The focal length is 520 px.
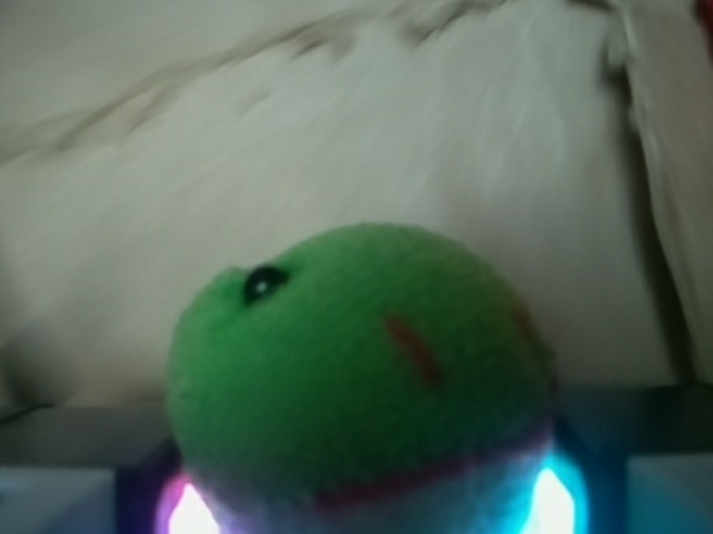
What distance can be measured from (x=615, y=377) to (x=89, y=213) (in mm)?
86

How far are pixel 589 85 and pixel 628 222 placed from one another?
22mm

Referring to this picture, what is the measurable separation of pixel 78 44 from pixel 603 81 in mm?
81

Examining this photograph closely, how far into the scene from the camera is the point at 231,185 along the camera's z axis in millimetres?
79

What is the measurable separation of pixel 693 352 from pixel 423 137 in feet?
0.178

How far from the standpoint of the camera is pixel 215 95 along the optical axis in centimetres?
7.8

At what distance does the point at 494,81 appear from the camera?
78mm

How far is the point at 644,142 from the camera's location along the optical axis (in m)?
0.077

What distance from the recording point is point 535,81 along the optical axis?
0.078m

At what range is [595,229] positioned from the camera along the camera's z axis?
0.080m

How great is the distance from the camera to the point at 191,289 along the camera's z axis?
3.14 inches

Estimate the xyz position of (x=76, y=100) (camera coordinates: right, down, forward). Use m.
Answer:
(-0.043, -0.026, 0.077)

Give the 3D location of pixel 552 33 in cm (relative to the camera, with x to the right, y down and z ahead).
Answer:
(3.0, -3.6, 7.8)

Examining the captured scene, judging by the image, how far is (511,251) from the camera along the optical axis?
0.080m

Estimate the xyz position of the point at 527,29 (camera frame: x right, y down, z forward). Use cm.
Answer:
(2.6, -3.6, 7.8)

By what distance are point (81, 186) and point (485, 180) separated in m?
0.062

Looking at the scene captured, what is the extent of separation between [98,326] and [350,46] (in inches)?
2.29

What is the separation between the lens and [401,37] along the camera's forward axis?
78 millimetres
